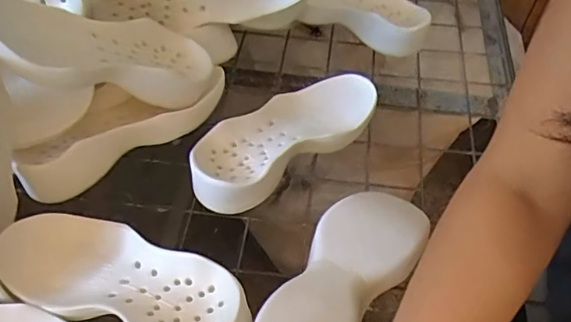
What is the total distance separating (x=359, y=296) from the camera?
494mm

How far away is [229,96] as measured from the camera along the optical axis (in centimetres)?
70.4

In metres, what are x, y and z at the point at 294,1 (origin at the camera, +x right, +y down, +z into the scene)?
(0.012, -0.197, 0.676)

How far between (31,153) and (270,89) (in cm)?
30.5

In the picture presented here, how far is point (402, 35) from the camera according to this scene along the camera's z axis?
0.758 m

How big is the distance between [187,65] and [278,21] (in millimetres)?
152

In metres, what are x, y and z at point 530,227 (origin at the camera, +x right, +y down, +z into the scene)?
(0.145, 0.040, 0.308)

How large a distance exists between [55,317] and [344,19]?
51.8cm

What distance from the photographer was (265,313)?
468 millimetres

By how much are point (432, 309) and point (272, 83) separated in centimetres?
49.3

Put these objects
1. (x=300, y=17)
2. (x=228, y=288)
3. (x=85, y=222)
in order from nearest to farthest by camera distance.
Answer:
(x=228, y=288)
(x=85, y=222)
(x=300, y=17)

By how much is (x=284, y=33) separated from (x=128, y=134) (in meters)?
0.335

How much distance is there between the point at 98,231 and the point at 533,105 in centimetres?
42.2

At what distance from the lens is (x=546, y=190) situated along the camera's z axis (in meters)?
0.305

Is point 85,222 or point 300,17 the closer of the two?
point 85,222

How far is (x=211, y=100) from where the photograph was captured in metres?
0.638

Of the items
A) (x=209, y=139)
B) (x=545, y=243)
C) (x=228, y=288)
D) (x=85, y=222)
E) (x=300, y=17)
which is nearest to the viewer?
(x=545, y=243)

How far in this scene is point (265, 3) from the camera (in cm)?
66.9

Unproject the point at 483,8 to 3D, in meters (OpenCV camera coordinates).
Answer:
(0.337, -0.258, 0.913)

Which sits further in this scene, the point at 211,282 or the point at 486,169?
the point at 211,282

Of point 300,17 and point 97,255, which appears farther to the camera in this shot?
point 300,17

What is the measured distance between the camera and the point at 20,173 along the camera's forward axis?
1.830 feet

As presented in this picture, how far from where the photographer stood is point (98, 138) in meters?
0.563
